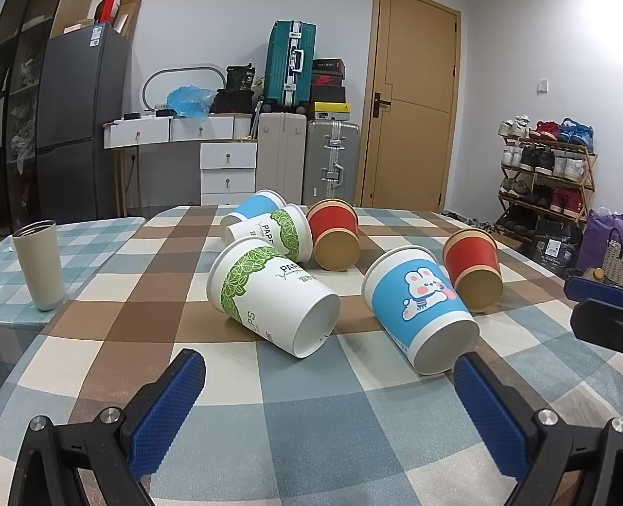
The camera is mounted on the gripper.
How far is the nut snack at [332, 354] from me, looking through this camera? Not visible.
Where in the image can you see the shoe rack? [548, 169]
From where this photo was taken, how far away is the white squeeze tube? Not in this picture.
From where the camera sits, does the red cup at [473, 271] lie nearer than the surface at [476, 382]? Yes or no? No.
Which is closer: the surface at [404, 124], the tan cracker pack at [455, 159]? No tan cracker pack visible.
